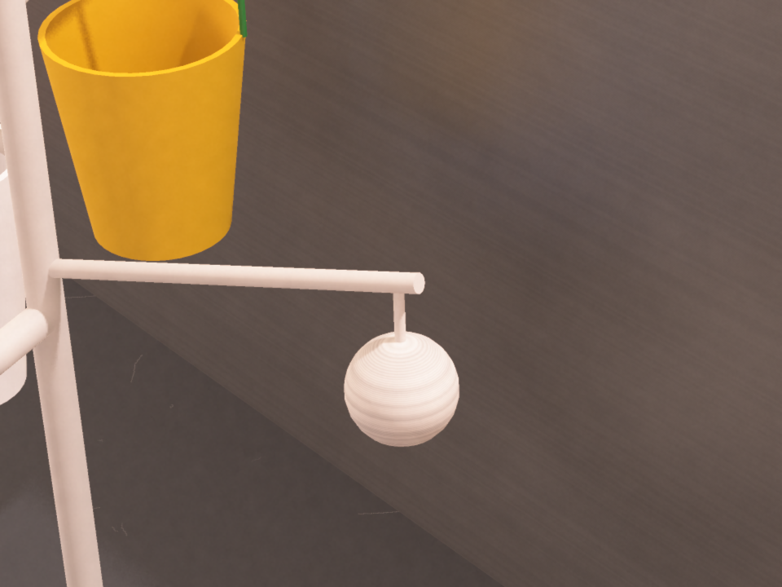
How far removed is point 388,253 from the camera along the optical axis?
103.3 centimetres

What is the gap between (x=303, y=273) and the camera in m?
0.777

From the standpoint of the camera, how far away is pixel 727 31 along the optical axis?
806 mm

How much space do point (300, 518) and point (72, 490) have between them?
23.5 centimetres

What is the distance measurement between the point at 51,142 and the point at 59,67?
0.341m

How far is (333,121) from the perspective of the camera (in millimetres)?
1026

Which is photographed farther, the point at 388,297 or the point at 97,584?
the point at 388,297

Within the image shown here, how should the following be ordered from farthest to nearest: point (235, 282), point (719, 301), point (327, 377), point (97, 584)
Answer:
point (327, 377), point (97, 584), point (719, 301), point (235, 282)

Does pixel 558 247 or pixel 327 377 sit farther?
pixel 327 377

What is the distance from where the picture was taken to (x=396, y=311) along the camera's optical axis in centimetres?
76.3

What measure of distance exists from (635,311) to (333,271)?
0.182 metres

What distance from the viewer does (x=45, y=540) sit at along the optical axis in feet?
3.624

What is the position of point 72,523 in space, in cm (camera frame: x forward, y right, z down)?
(90.4, -12.7, 9.2)

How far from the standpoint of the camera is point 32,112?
0.805 metres

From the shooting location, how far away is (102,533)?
1.108 metres

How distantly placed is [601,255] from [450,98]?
0.319 feet

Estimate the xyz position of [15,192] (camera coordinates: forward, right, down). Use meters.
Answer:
(0.822, -0.136, -0.037)
